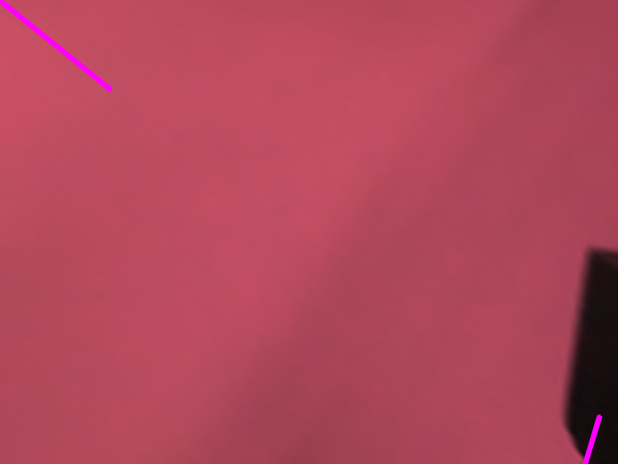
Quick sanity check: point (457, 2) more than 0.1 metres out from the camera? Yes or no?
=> Yes
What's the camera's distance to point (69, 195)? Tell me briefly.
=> Maybe 0.211 metres.
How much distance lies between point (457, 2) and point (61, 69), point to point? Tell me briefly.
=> About 0.119 metres.
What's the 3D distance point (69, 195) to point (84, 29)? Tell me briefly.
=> Somewhere around 0.061 metres.
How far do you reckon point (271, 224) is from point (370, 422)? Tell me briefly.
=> It comes to 0.055 metres.
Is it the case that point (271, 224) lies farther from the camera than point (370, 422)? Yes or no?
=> Yes
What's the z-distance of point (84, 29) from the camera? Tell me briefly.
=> The camera is 0.246 metres from point (84, 29).
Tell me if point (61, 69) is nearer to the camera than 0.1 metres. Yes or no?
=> No
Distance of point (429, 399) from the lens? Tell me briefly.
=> Maybe 0.189 metres.
